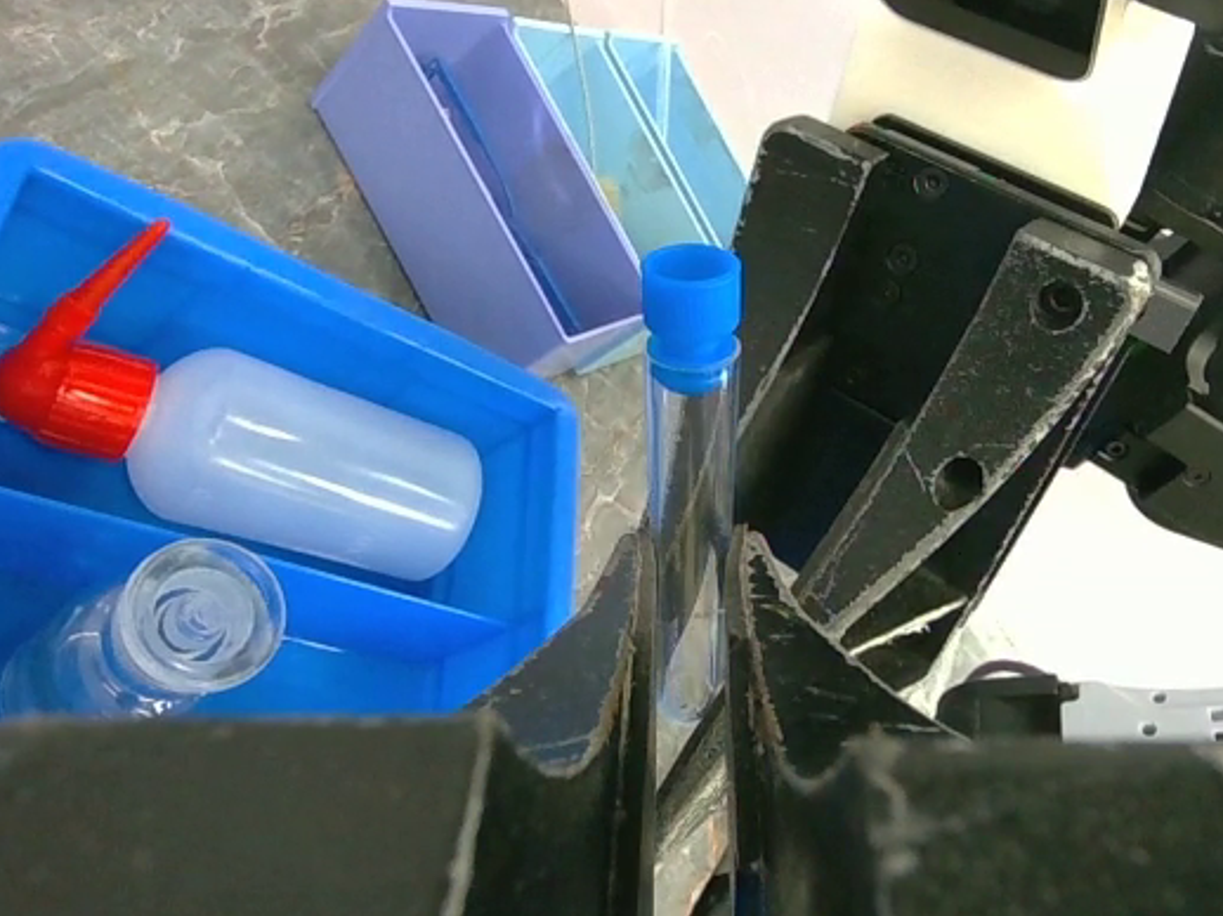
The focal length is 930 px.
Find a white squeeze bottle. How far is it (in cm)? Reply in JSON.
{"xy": [246, 449], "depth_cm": 29.1}
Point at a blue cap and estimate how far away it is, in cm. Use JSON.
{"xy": [690, 279], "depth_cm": 11.6}
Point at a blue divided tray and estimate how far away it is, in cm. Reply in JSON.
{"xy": [41, 527], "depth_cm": 24.5}
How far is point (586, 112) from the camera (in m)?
0.526
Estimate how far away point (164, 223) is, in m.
0.265
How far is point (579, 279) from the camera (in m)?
0.469
